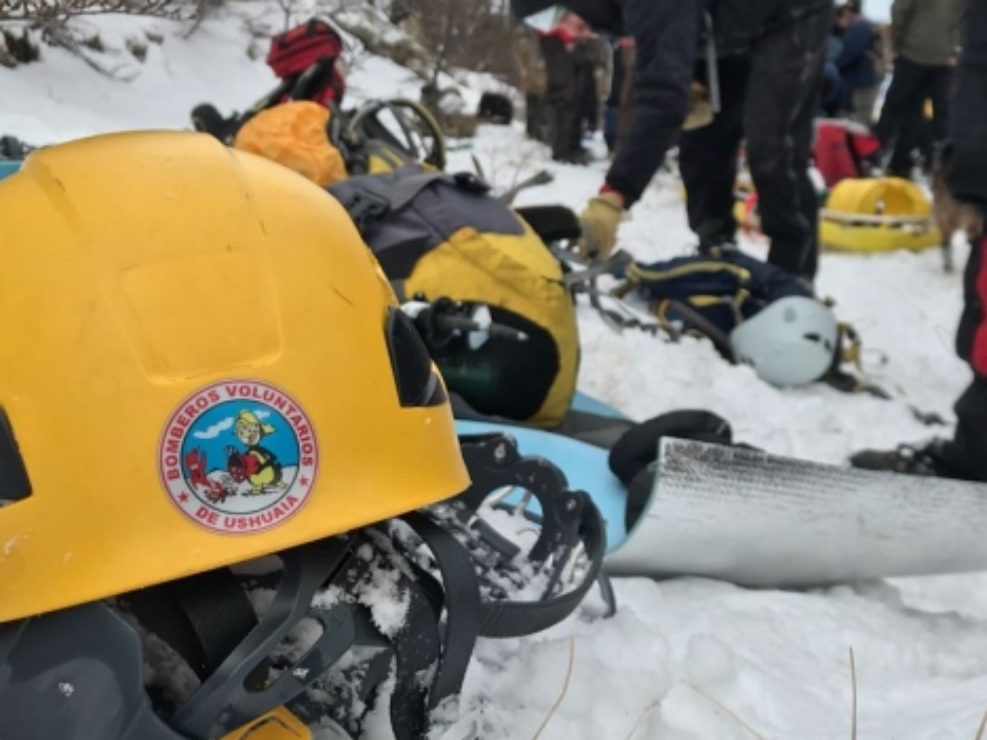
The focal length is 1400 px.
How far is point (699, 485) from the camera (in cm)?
194.4
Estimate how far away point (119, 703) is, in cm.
136.9
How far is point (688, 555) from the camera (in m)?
1.95
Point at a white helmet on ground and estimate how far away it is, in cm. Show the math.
Pixel: (787, 342)
Edge pixels: (732, 353), (838, 332)
Apparent span = sqrt((838 - 732)^2 + (353 - 332)^2) = 108 px
True span ≈ 24.4 cm
Distance from the camera = focal length * true span / apparent span = 1400 * 24.4 / 108 = 316.3 cm
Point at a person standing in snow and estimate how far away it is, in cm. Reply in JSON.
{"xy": [671, 49], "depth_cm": 310.9}
